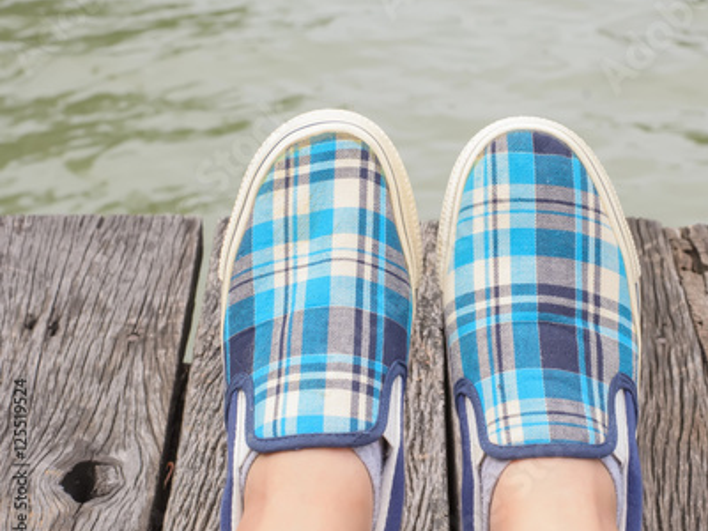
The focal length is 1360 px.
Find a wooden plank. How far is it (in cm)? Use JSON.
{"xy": [211, 443], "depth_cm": 64.5}
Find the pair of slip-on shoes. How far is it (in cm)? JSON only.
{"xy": [492, 294], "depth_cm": 65.5}
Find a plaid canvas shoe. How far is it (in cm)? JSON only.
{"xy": [319, 308], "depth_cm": 63.0}
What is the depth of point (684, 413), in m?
0.664
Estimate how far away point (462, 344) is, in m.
0.646
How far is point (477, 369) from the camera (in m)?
0.632
